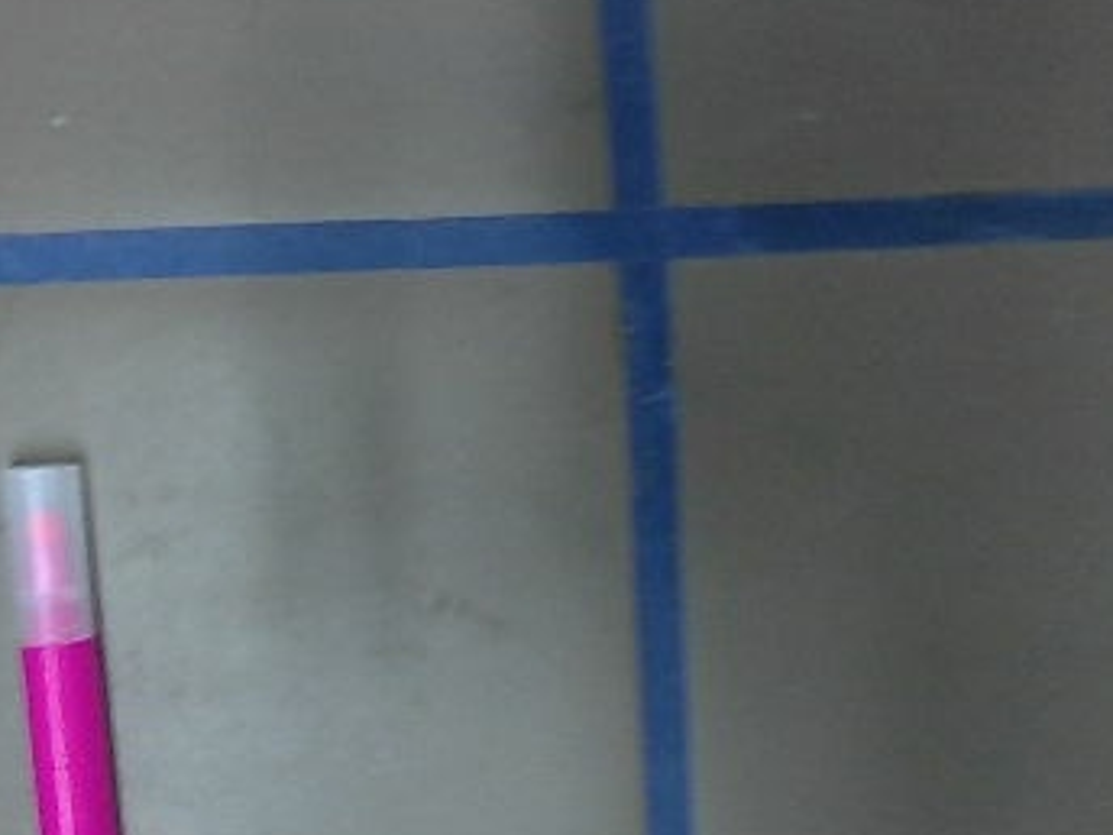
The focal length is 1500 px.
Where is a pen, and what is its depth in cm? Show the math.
Location: (43, 496)
Endpoints: (35, 787), (116, 779)
Size in the image = √((116 - 35)² + (787 - 779)²) = 81 px
Real size ≈ 1.6 cm
Depth = focal length · real size / size in the image = 1500 · 1.6 / 81 = 29.6 cm
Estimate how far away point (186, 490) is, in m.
0.30
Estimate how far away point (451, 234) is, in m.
0.30
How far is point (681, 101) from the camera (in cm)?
29.3
